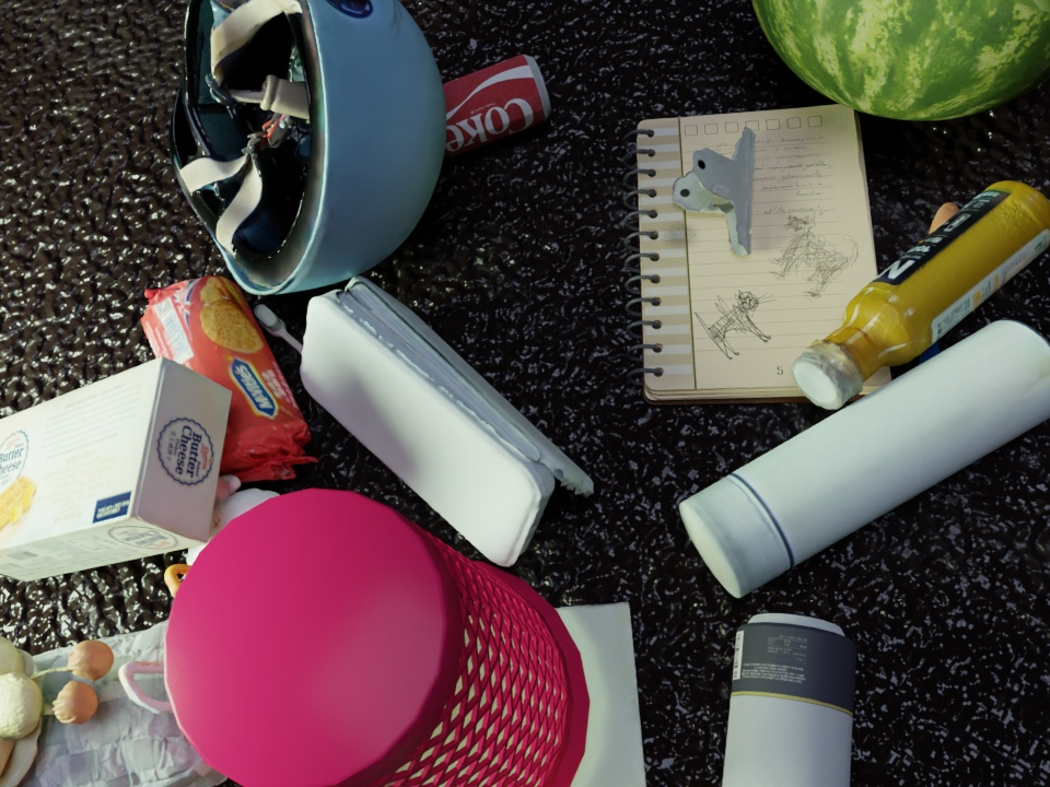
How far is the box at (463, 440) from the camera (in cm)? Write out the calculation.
Opposite edges: (308, 302), (539, 520)
True span parallel to the image plane ≈ 20.8 cm
Apparent span = √((539 - 308)² + (520 - 302)²) = 318 px
Focal length ≈ 1000 px
Distance = focal length · true span / apparent span = 1000 · 20.8 / 318 = 65.4 cm
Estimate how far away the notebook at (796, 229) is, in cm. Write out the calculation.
Opposite edges: (755, 111), (755, 402)
True span parallel to the image plane ≈ 20.1 cm
Apparent span = 402 - 111 = 291 px
Distance = focal length · true span / apparent span = 1000 · 20.1 / 291 = 69.1 cm
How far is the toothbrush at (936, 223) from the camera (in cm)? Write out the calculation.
Opposite edges: (946, 202), (924, 361)
True span parallel to the image plane ≈ 10.6 cm
Apparent span = √((946 - 924)² + (361 - 202)²) = 161 px
Distance = focal length · true span / apparent span = 1000 · 10.6 / 161 = 65.8 cm
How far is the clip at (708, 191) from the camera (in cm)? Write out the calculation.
Opposite edges: (745, 128), (739, 255)
True span parallel to the image plane ≈ 8.8 cm
Apparent span = √((745 - 739)² + (255 - 128)²) = 127 px
Distance = focal length · true span / apparent span = 1000 · 8.8 / 127 = 69.3 cm
